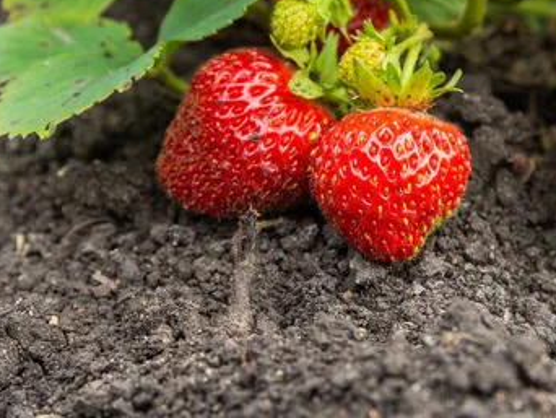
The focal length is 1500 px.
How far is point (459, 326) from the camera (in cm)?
28.5
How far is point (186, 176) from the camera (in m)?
0.330
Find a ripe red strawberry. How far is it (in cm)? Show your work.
Pixel: (241, 139)
Opposite edges: (194, 212), (286, 65)
Size in the image = √((286 - 194)² + (212 - 65)²) = 173 px
Real size ≈ 3.8 cm
Distance = focal length × real size / size in the image = 1500 × 3.8 / 173 = 32.9 cm
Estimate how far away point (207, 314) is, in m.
0.310
